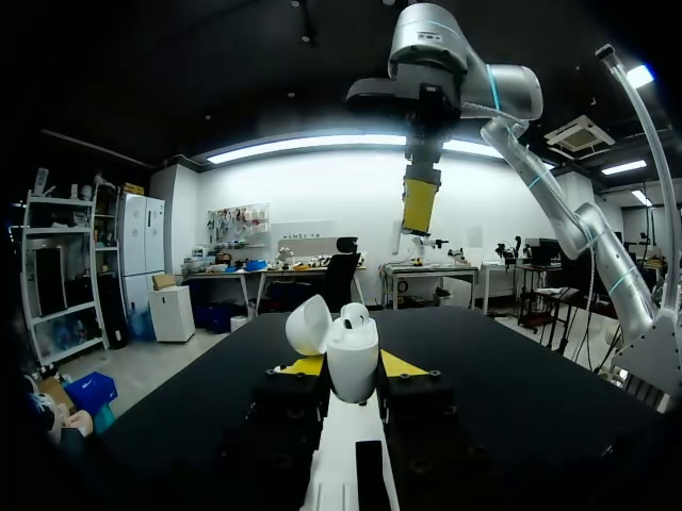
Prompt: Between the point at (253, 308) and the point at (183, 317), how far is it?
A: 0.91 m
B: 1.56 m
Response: A

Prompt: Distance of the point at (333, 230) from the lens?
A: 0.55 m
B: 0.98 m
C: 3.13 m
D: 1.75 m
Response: C

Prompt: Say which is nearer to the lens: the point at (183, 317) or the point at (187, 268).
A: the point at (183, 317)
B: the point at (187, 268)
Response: A

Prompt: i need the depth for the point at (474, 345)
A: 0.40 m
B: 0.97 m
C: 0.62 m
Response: A

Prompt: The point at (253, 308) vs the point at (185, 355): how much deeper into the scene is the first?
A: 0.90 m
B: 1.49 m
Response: A

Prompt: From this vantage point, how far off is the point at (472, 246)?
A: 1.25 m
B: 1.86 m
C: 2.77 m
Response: C

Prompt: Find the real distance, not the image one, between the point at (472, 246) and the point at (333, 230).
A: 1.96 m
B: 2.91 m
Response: A

